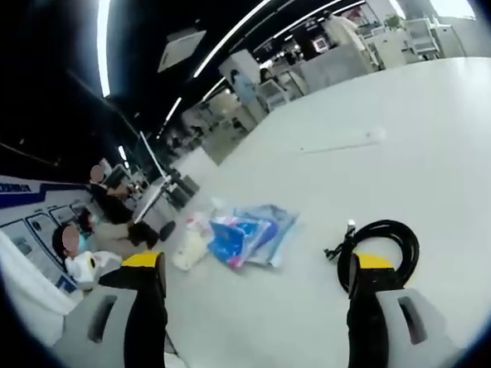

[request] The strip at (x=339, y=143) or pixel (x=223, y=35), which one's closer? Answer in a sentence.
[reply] Out of pixel (x=223, y=35) and the strip at (x=339, y=143), closest to the camera is the strip at (x=339, y=143).
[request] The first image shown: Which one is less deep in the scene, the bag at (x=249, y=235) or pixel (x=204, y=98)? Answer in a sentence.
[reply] Between pixel (x=204, y=98) and the bag at (x=249, y=235), the nearer to the camera turns out to be the bag at (x=249, y=235).
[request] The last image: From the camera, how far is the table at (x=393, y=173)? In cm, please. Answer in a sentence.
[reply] The table at (x=393, y=173) has a depth from the camera of 21.7 centimeters.
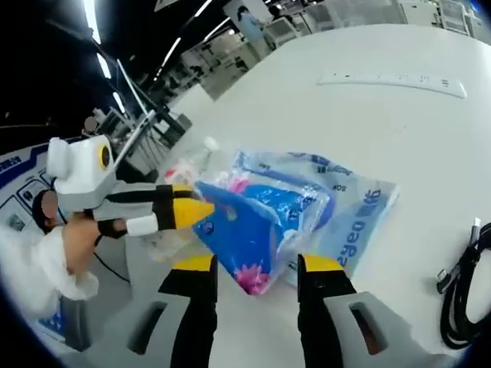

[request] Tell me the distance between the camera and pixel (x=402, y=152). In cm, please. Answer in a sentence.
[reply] The distance between the lens and pixel (x=402, y=152) is 12.4 centimeters.
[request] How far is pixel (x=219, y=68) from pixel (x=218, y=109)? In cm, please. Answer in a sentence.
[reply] The 3D distance between pixel (x=219, y=68) and pixel (x=218, y=109) comes to 457.4 centimeters.
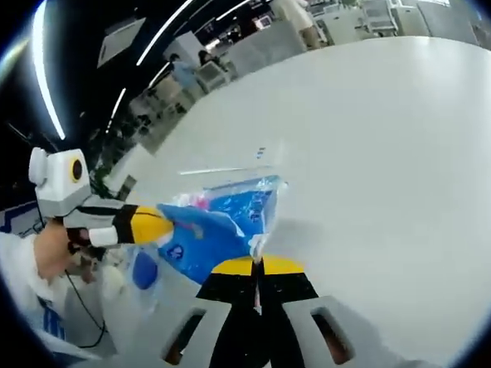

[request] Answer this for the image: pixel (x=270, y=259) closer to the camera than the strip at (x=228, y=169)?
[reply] yes
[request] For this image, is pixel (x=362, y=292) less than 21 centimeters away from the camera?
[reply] yes
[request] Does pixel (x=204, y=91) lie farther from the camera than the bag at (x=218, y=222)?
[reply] yes
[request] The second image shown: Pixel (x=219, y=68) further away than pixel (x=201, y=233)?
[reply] yes
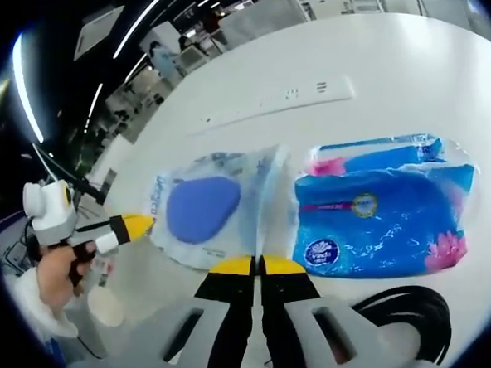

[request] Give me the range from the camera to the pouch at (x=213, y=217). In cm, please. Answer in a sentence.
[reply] Along the camera's viewing axis, the pouch at (x=213, y=217) is 16.4 centimeters out.
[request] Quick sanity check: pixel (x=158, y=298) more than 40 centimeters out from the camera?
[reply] no
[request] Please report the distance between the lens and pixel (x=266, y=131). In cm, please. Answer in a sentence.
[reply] The camera depth at pixel (x=266, y=131) is 20.3 centimeters.
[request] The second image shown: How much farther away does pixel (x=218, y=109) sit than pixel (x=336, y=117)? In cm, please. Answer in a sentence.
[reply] The camera's distance to pixel (x=218, y=109) is greater than its distance to pixel (x=336, y=117) by 33.0 centimeters.
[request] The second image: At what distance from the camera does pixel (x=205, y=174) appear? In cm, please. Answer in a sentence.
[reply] The photo places pixel (x=205, y=174) at a depth of 32.1 centimeters.
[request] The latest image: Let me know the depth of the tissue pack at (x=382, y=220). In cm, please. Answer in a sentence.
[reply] The distance from the camera to the tissue pack at (x=382, y=220) comes out to 8.6 centimeters.
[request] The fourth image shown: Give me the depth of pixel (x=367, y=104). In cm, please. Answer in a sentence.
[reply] From the lens, pixel (x=367, y=104) is about 14.2 centimeters away.
